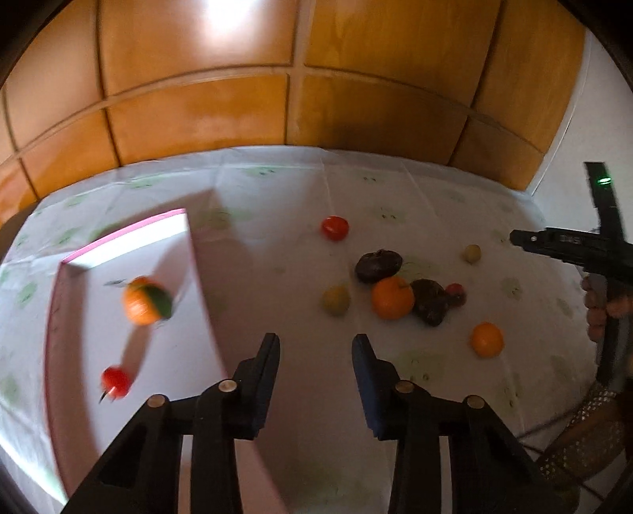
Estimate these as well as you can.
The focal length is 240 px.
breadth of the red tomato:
1.2 in.
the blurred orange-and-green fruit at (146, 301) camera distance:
6.2 in.
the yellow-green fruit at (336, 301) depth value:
8.0 in.
